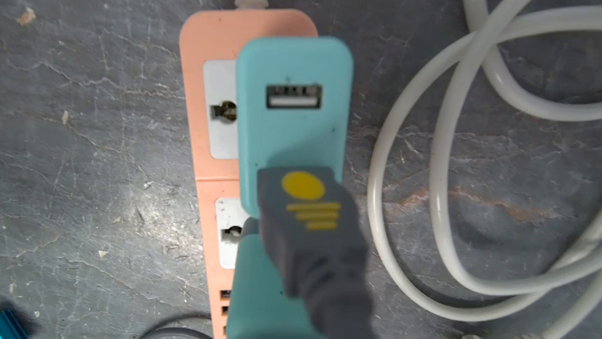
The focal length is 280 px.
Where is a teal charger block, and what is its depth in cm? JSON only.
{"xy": [292, 128], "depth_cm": 6.5}
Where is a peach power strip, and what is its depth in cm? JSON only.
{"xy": [216, 32], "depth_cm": 9.7}
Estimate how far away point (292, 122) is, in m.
0.064
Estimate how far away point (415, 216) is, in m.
0.158
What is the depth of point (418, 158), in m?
0.145
